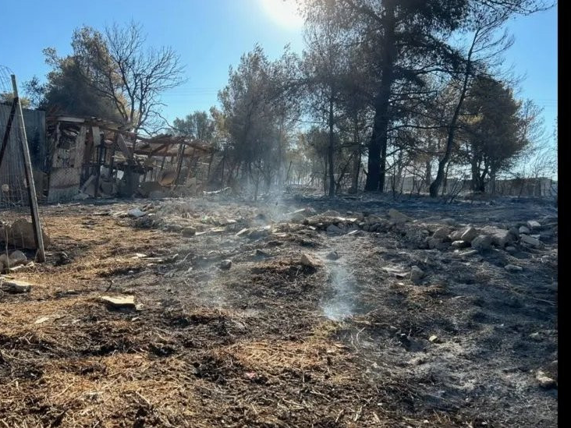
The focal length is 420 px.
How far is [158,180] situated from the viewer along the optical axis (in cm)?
2053

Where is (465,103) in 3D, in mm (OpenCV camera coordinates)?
(8191, -5064, 19889)

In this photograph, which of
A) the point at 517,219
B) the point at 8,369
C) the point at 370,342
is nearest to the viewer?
the point at 8,369

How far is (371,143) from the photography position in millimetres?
17658

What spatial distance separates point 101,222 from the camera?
966 cm

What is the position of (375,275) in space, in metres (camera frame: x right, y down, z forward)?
(1.05, 0.72, 5.03)

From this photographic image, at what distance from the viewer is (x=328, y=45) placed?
16706 mm

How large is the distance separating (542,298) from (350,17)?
619 inches

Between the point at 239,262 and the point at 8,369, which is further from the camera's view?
the point at 239,262

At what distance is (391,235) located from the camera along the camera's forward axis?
7317mm

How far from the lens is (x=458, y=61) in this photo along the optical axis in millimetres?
16637

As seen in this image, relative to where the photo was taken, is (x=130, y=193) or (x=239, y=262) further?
(x=130, y=193)

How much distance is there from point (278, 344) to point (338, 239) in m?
3.97

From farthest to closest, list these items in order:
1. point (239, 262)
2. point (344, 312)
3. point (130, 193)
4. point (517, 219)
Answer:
point (130, 193) → point (517, 219) → point (239, 262) → point (344, 312)

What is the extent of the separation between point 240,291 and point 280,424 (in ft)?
7.66

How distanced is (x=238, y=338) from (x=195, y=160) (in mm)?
19844

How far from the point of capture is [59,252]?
20.1 ft

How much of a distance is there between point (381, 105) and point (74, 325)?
15.5m

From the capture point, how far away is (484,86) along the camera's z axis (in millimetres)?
17266

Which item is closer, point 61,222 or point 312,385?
point 312,385

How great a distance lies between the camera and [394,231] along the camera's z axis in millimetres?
7586

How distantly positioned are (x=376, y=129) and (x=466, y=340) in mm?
14457

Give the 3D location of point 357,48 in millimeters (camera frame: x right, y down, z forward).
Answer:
(2865, -6606, 17098)
